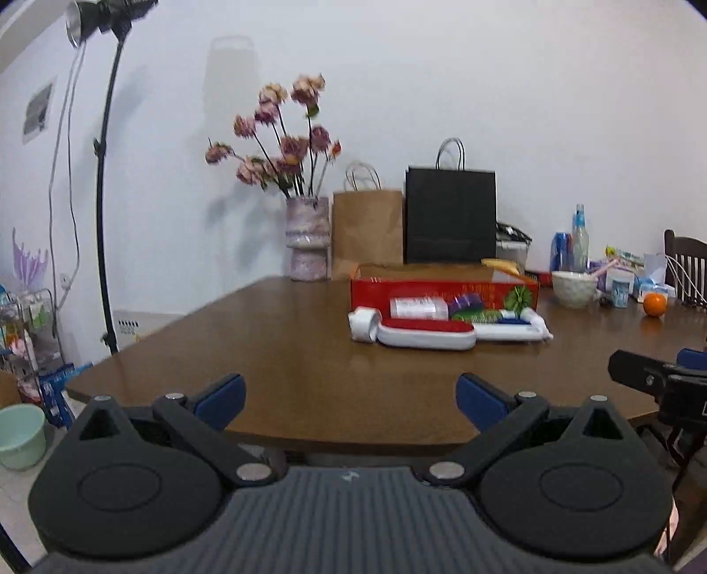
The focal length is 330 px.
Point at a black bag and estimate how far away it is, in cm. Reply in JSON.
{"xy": [451, 217], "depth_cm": 85.7}
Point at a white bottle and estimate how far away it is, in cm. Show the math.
Position in the image: (418, 308)
Opposite edges: (390, 307), (447, 308)
Size in pixels = √((447 − 390)² + (308 − 307)²) = 57 px
Actual size ≈ 8.5 cm
Depth = focal length × actual size / size in pixels = 330 × 8.5 / 57 = 49.2 cm
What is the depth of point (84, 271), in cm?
114.8
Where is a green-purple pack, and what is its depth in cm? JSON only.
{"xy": [475, 315], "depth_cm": 46.9}
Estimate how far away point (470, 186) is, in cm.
83.4
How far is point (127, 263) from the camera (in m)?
1.113
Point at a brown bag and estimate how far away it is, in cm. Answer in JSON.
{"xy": [367, 234], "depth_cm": 93.3}
